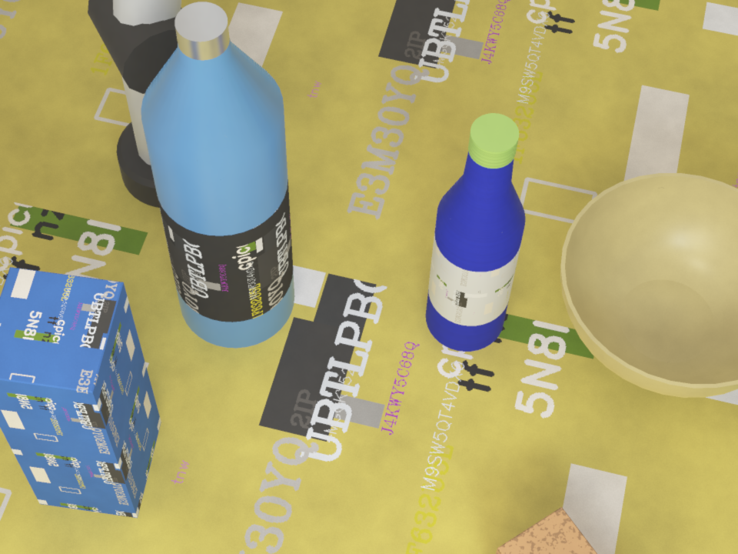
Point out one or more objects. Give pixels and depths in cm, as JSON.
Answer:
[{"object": "bowl", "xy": [658, 282], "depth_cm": 103.4}, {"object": "box", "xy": [75, 392], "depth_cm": 76.5}]

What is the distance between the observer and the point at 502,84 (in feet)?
3.734

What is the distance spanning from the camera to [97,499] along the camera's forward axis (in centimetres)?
91.1

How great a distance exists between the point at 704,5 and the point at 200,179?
57.7 cm

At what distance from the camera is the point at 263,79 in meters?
0.811

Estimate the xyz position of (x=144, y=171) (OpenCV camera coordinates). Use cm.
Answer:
(-17.5, -8.2, 104.2)

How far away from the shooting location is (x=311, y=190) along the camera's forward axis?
1078 mm

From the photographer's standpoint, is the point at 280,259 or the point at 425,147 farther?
the point at 425,147

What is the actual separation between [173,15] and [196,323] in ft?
0.744

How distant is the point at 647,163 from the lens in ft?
3.602

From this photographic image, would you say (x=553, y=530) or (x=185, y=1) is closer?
(x=553, y=530)

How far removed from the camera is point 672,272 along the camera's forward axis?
1037 millimetres

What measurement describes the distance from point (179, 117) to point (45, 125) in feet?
1.159

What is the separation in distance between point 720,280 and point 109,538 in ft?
1.625

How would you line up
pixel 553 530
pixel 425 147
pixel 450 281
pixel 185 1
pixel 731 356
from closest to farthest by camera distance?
pixel 553 530 < pixel 450 281 < pixel 731 356 < pixel 425 147 < pixel 185 1

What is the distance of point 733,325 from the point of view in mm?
1012

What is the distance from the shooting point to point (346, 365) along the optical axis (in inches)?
39.25

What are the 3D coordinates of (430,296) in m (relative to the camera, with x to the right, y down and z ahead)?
(0.045, 0.014, 0.976)
